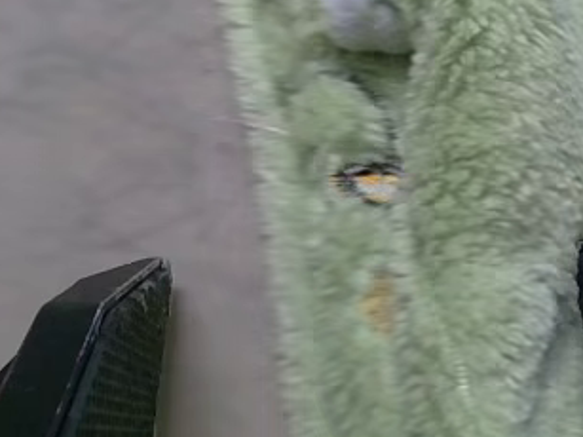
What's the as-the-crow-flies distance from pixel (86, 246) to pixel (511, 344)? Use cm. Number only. 5.9
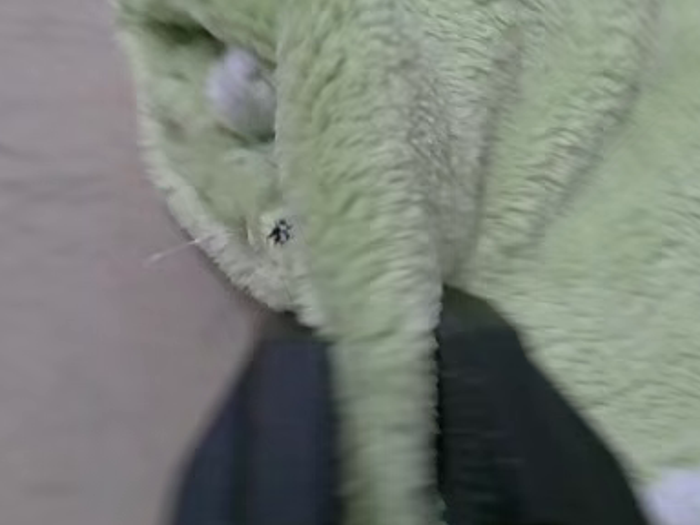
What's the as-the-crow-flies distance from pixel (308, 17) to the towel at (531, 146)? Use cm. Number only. 4.5
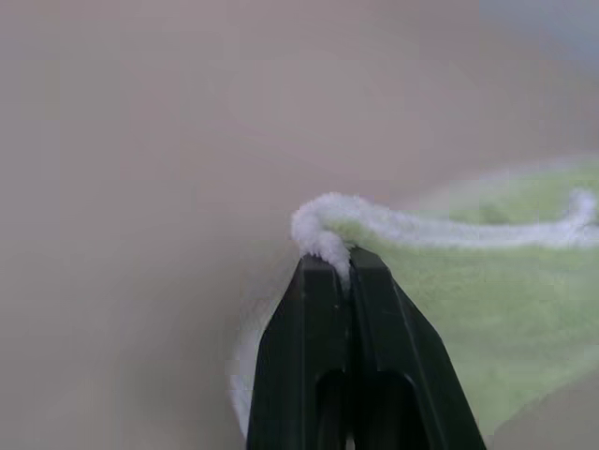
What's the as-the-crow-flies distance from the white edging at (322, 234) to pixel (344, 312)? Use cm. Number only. 2.7
